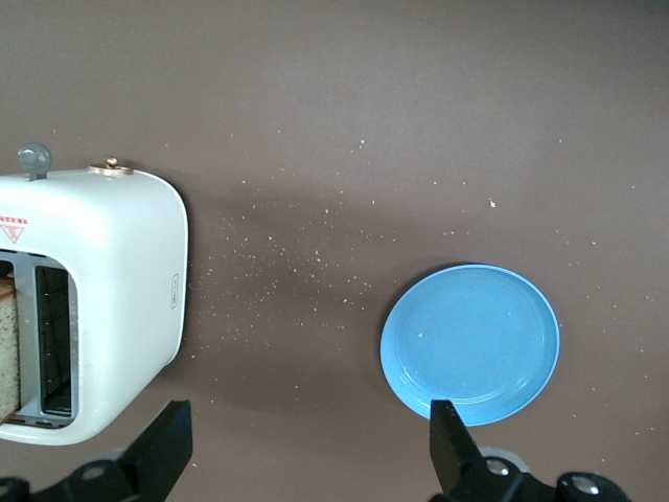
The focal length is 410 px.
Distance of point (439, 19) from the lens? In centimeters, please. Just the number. 39.3
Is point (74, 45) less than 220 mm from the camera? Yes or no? no
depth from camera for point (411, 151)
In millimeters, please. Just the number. 424
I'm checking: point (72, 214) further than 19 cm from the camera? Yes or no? yes
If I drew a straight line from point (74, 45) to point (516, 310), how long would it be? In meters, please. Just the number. 0.546
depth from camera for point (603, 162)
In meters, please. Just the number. 0.420
